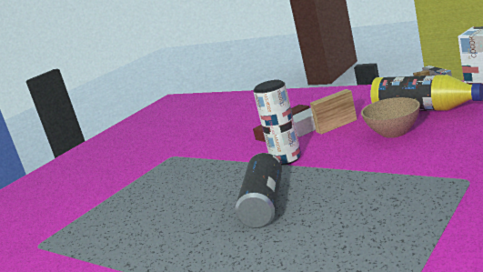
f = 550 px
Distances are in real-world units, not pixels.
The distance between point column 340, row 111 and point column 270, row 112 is 182 mm.
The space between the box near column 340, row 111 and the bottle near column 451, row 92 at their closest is 33 mm.
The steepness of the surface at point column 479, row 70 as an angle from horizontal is 90 deg.
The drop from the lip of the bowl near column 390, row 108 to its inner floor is 42 mm.
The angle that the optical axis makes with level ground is 20 deg.
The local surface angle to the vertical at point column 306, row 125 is 0 deg.
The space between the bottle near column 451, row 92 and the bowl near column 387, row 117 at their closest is 22 mm.
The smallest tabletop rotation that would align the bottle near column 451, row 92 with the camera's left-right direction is 36 deg.
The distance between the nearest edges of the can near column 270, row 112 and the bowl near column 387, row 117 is 113 mm.
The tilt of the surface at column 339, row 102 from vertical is 0 deg.
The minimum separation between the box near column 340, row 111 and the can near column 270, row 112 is 75 mm.
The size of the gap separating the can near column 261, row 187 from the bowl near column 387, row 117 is 167 mm.
